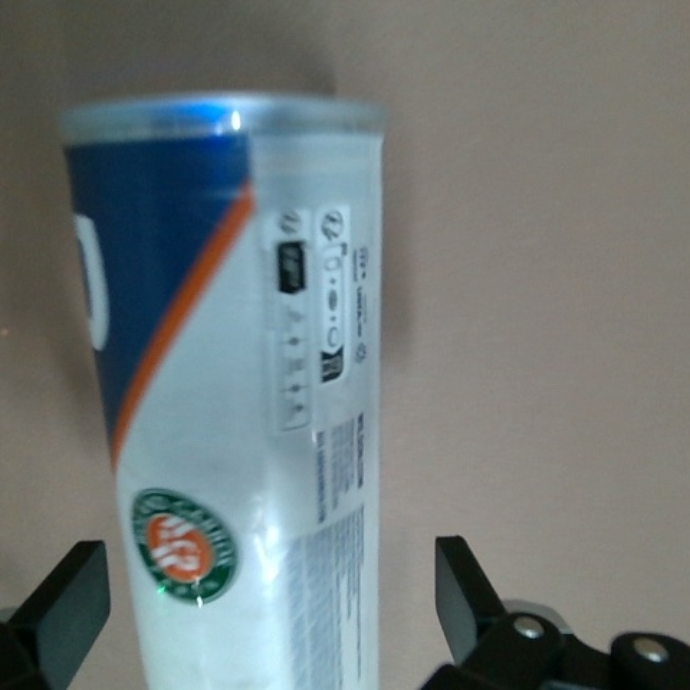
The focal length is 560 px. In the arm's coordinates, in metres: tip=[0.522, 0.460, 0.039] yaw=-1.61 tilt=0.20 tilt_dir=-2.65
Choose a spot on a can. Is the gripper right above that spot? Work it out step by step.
Can: at (227, 212)
Where the gripper would land: (272, 549)
Offset right in the picture ~ -0.008 m
Offset up in the picture ~ 0.099 m
Picture right, in the arm's axes = (cos(yaw), sin(yaw)) = (cos(-1.61), sin(-1.61)) = (-0.039, -0.999)
Picture up, in the arm's axes = (-sin(yaw), cos(yaw)) = (0.999, -0.039)
Move = offset right * picture right + offset up * picture up = -0.008 * (-0.039, -0.999) + 0.099 * (0.999, -0.039) = (0.099, 0.004) m
Target = tip + move = (0.522, 0.460) + (0.099, 0.004) = (0.621, 0.464) m
Distance to move = sqrt(0.099**2 + 0.004**2) = 0.099 m
Lined up (within 0.02 m)? 0.099 >= 0.02, so no
